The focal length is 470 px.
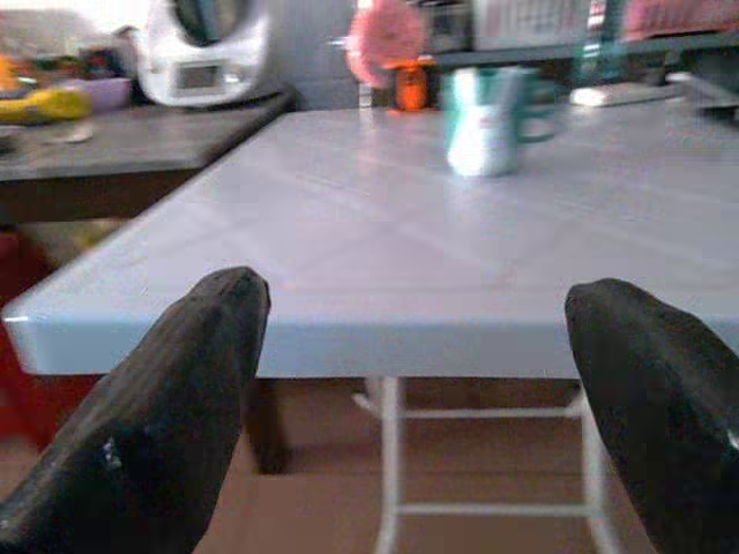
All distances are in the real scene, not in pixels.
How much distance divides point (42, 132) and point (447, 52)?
0.761m

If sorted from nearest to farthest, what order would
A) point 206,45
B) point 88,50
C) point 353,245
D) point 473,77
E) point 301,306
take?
point 301,306
point 353,245
point 473,77
point 206,45
point 88,50

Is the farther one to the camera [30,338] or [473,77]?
[473,77]

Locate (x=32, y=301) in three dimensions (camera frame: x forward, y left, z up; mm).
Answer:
(284, 205, -19)

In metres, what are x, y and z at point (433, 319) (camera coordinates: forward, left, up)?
(0.239, -0.034, -0.025)

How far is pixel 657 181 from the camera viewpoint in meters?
0.404

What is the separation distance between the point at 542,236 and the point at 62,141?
31.41 inches

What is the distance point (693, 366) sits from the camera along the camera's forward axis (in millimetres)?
65

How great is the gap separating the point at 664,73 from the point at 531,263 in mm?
678

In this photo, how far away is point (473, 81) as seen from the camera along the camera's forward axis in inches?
15.56

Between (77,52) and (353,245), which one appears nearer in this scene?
(353,245)

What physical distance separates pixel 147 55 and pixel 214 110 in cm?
19.4

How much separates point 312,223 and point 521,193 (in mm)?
180

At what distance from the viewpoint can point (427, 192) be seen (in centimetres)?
41.2

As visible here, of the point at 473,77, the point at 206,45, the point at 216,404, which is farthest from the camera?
the point at 206,45

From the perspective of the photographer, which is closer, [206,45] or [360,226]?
[360,226]

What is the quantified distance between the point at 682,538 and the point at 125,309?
0.901 ft

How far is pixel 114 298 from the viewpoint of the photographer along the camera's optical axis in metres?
0.282

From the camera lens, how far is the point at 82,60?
3.657ft

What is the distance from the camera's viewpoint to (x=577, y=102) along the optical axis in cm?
75.5

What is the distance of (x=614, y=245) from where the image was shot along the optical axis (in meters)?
0.298

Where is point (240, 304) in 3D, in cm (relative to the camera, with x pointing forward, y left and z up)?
(8.6, 2.3, -0.6)

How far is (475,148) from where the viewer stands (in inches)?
16.73
